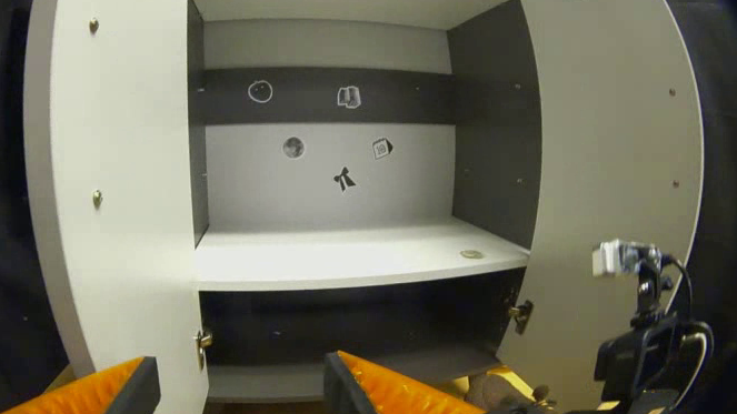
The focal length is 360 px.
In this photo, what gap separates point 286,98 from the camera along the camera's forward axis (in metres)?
0.611

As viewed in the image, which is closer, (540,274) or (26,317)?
(540,274)

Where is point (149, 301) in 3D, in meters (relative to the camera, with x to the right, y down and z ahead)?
(-0.145, 0.078, 0.202)

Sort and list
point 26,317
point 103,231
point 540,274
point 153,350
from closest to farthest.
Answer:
point 103,231, point 153,350, point 540,274, point 26,317

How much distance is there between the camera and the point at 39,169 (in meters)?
0.089

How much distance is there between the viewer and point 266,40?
57.9 cm

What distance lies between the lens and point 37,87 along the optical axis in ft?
0.269

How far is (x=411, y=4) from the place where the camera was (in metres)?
0.537

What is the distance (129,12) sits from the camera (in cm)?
15.2

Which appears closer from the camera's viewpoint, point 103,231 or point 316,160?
point 103,231

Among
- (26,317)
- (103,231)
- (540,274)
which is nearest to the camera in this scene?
(103,231)

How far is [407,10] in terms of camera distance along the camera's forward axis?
56.3 centimetres

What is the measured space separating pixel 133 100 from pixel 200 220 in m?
0.356

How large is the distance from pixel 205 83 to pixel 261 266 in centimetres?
39.9

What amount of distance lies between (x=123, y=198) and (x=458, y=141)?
0.656 metres

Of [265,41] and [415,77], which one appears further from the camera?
[415,77]

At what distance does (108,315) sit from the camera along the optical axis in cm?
13.8

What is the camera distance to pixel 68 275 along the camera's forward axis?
0.103 metres

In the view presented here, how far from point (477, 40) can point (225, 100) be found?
19.51 inches

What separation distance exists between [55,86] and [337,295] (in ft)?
2.158

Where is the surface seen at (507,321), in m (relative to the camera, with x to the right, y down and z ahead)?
(0.237, 0.199, 0.515)

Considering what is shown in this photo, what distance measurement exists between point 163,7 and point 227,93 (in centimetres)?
37.0

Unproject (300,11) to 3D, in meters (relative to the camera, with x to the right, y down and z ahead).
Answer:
(-0.093, -0.398, 0.546)
